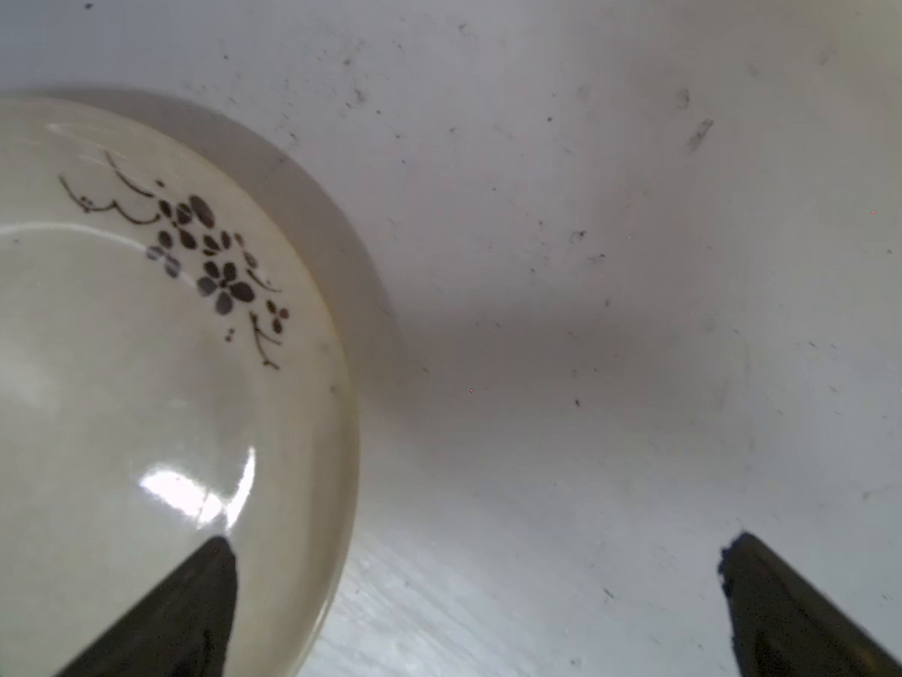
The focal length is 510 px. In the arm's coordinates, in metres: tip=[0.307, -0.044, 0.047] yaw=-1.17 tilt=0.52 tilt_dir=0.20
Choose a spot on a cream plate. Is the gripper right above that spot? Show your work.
Cream plate: pixel (58, 384)
Spot straight below the gripper: (456, 488)
Error right in the image ~ -0.096 m
Error up in the image ~ 0.028 m
Image right, in the arm's axes = (cos(yaw), sin(yaw)) = (cos(-1.17), sin(-1.17)) = (0.390, -0.921)
Image up, in the arm's axes = (-sin(yaw), cos(yaw)) = (0.921, 0.390)
Move = error right * image right + error up * image up = -0.096 * (0.390, -0.921) + 0.028 * (0.921, 0.390) = (-0.012, 0.099) m
New position = tip + move = (0.307, -0.044) + (-0.012, 0.099) = (0.295, 0.055) m
Length of the move = sqrt((-0.012)**2 + 0.099**2) = 0.100 m
Lined up (within 0.02 m)? 0.100 >= 0.02, so no
